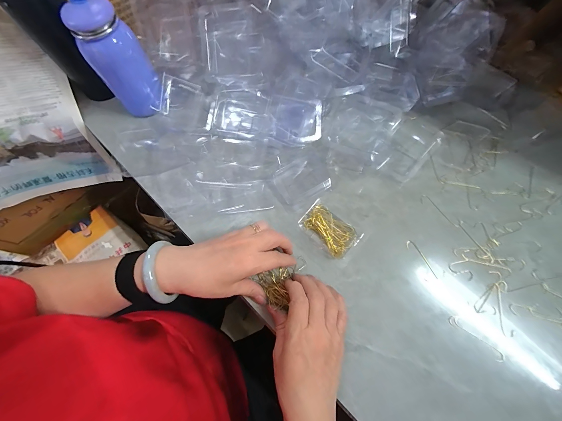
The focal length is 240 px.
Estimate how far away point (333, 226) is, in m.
0.332
